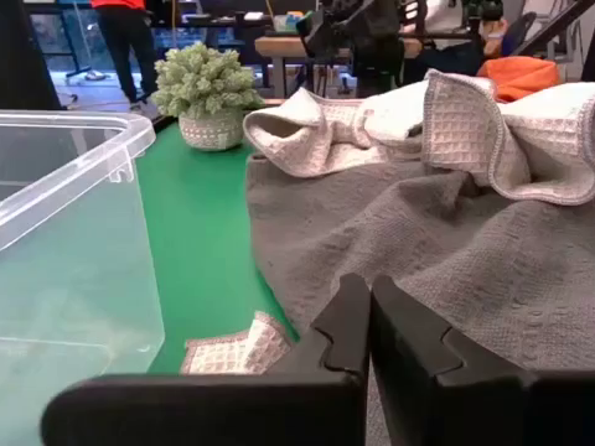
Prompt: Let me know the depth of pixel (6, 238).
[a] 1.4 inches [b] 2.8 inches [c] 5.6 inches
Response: c

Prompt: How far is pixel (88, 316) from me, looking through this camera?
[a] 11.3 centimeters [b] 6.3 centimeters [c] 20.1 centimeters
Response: c

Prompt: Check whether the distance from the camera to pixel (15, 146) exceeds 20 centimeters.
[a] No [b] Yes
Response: b

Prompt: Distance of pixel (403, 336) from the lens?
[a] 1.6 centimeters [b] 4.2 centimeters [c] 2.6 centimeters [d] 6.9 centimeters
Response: d

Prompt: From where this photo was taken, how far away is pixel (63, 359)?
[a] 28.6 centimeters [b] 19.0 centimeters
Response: b

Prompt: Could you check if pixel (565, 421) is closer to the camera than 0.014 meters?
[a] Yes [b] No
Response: b

